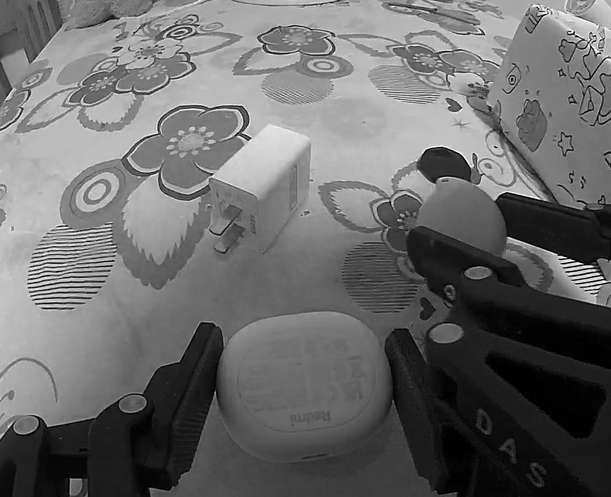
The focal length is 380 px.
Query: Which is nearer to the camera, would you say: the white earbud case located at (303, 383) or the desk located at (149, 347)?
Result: white earbud case
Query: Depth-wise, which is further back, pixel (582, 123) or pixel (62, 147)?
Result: pixel (62, 147)
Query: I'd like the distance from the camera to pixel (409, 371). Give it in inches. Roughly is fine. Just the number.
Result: 4
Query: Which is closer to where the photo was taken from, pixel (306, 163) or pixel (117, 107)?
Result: pixel (306, 163)
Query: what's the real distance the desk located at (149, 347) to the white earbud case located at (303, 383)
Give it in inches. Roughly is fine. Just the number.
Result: 3
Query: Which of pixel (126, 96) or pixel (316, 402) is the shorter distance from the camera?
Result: pixel (316, 402)
